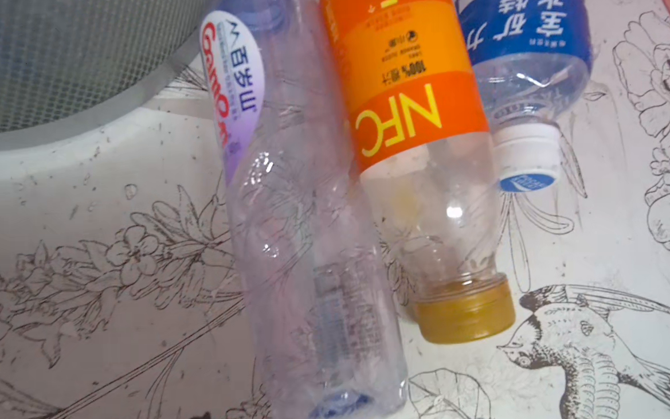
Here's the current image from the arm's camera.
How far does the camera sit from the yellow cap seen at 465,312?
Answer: Close to 0.147 m.
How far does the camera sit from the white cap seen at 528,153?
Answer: Close to 0.167 m.
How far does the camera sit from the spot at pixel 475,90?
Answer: Close to 0.156 m.
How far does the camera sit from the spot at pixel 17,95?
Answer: Close to 0.142 m.
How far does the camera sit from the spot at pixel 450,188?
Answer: Close to 0.151 m.
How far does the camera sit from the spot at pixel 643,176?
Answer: Close to 0.236 m.
